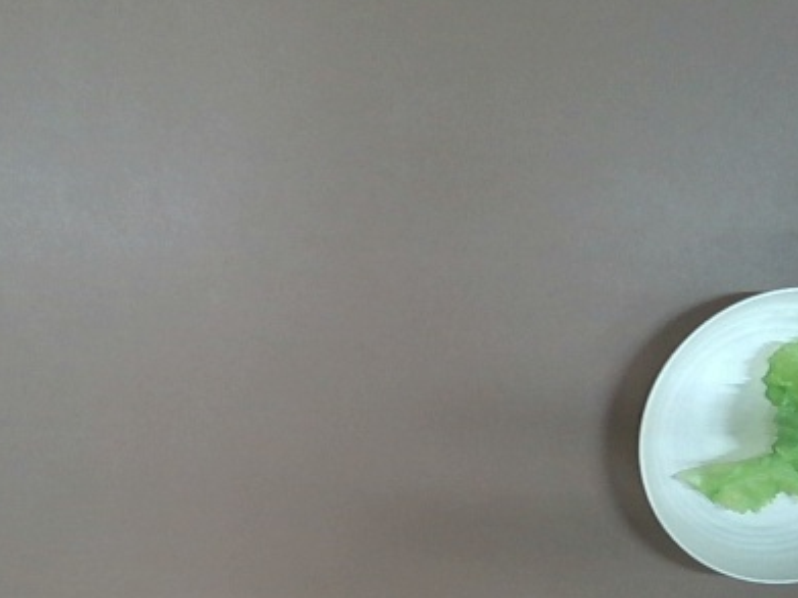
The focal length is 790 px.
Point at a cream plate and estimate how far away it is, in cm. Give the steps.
Pixel: (707, 411)
Opposite edges: (789, 288), (789, 582)
Size in pixels = 582 − 288 = 294 px
Physical size ≈ 22.4 cm
Depth = focal length × physical size / size in pixels = 790 × 22.4 / 294 = 60.2 cm
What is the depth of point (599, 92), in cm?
57.7
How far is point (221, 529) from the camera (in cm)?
64.0
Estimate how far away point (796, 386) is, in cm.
58.8
